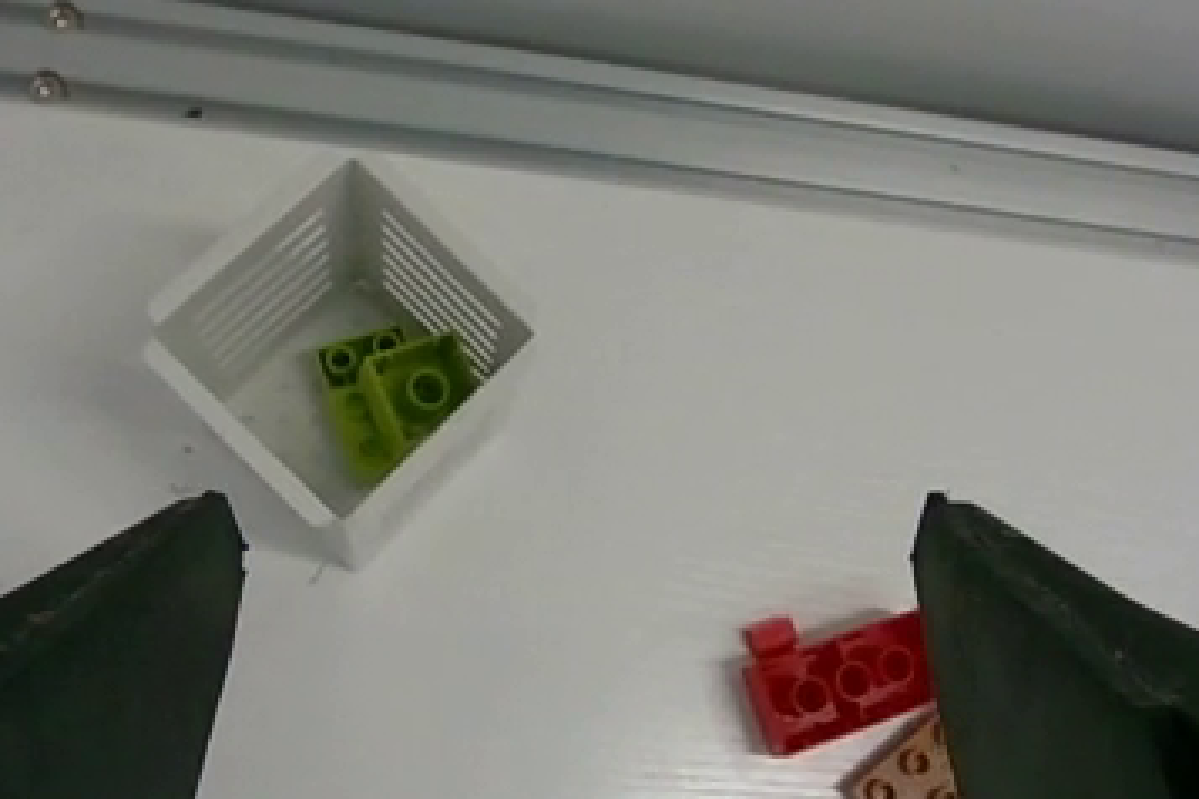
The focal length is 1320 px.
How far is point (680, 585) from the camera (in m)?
0.46
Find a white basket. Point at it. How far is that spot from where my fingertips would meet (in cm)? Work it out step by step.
Where the fingertips would meet: pixel (570, 528), depth ≈ 14.9 cm
White basket: pixel (344, 253), depth ≈ 43.1 cm
Forward = object depth − fingertip depth = 43.1 − 14.9 = 28.2 cm
Right of the fingertips ≈ -8.7 cm
Down from the fingertips ≈ -5.5 cm
Total distance = √(forward² + right² + down²) = √(28.2² + (-8.7)² + (-5.5)²) = 30.0 cm
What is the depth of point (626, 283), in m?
0.49
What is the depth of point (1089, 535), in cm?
49.5
